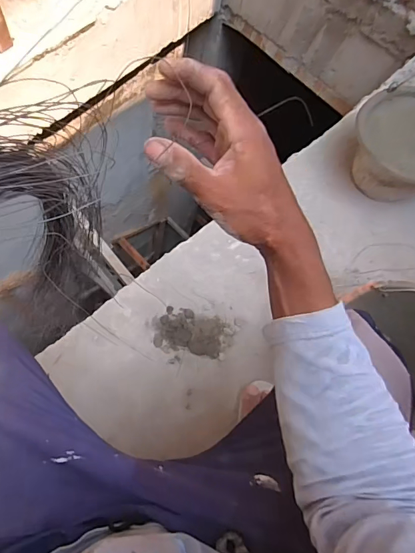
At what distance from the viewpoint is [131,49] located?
144.2 cm

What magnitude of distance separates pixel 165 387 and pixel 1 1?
3.972ft

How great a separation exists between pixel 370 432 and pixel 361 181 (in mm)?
861

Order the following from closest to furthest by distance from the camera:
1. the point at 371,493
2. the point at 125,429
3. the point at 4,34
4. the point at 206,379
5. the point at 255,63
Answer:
1. the point at 371,493
2. the point at 125,429
3. the point at 206,379
4. the point at 4,34
5. the point at 255,63

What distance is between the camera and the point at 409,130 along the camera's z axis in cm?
99.1

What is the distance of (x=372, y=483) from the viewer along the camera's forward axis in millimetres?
322

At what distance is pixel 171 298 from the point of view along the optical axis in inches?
35.35

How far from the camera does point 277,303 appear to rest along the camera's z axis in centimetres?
35.1

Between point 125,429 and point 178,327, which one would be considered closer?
point 125,429

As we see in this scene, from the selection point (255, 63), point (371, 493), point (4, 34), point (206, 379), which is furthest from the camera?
point (255, 63)

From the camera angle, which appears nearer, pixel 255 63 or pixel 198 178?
pixel 198 178

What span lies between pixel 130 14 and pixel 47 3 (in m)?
0.278

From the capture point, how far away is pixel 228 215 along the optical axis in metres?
0.306

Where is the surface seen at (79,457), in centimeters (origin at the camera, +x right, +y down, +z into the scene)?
(-15.8, 22.1, 47.7)

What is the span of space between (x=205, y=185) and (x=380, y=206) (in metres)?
0.873

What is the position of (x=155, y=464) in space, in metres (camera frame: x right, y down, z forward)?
(-0.067, 0.229, 0.489)

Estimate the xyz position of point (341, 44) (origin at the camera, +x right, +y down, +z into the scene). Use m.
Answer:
(0.456, -0.814, 1.503)

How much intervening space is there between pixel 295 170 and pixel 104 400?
74.7 cm

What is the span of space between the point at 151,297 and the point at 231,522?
52.2 centimetres

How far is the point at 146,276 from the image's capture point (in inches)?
36.08

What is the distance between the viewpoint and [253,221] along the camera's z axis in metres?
0.310

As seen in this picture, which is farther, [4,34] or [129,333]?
[4,34]

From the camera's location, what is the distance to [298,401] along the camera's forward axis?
13.63 inches
